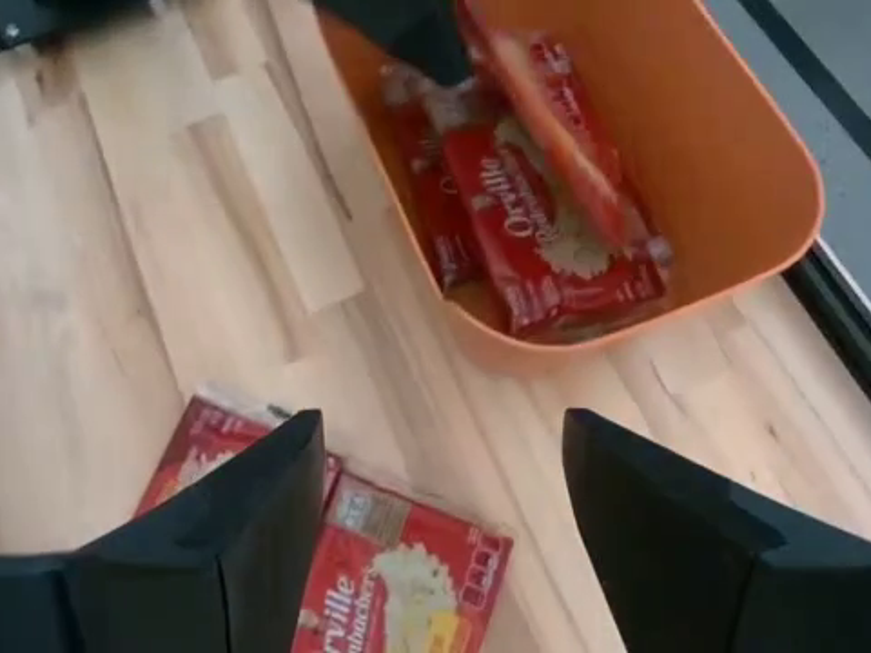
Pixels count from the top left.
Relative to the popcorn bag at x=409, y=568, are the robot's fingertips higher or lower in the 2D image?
Higher

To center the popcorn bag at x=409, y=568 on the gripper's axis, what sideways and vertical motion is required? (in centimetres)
Left 0.3 cm, down 18.3 cm

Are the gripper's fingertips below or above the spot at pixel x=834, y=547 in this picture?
Above

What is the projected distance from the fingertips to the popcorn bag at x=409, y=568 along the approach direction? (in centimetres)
About 16.4 cm

